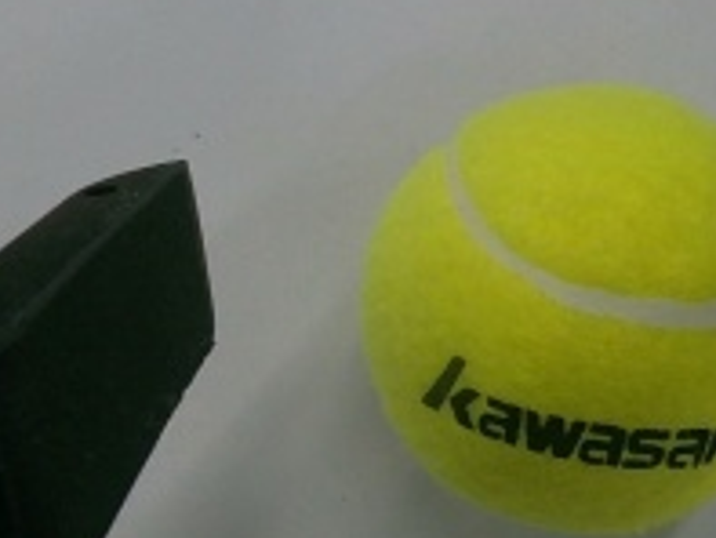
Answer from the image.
Input: Which one is deeper in the image, point [416, 230] or point [259, 147]?
Output: point [259, 147]
Input: What distance separates point [437, 63] from point [198, 485] (millimeters)?
Output: 94 mm
Input: Estimate how far from the lens point [347, 394] is. [millimeters]
Output: 147 mm
Input: Tell me the distance from the camera to point [198, 485]. [millimeters]
Output: 144 mm
Input: what's the real distance point [259, 147] to point [416, 230]
[millimeters]
Output: 71 mm
Input: What distance is point [437, 63] from the camera at (millimeters)?
Output: 165 mm
Input: Point [216, 394] or point [179, 361], farther from camera?
Output: point [216, 394]
